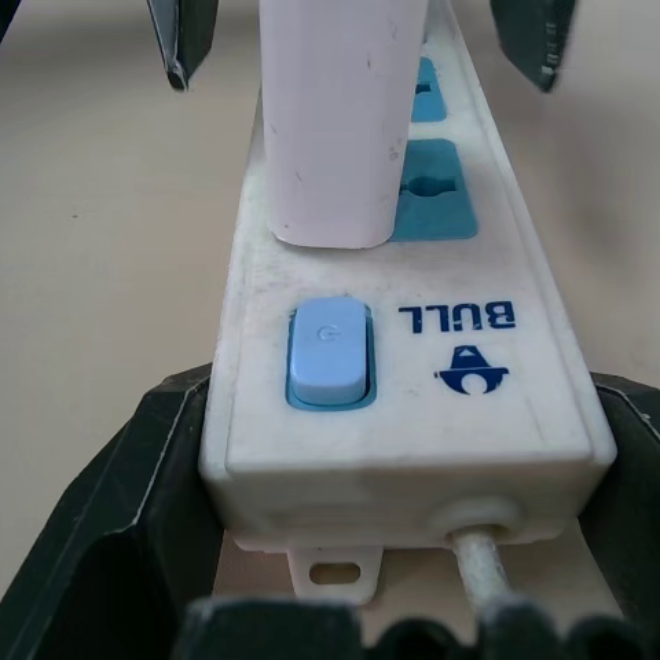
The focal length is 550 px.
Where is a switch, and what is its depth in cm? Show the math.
Position in the image: (329, 330)
Edge pixels: (290, 351), (366, 351)
Apparent size = 366 - 290 = 76 px
Physical size: about 1.1 cm
Distance = focal length * physical size / apparent size = 550 * 1.1 / 76 = 8.0 cm
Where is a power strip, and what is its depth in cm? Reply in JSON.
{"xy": [481, 432], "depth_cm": 7.1}
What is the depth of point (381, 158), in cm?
8.3
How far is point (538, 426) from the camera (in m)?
0.071
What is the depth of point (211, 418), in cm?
7.4
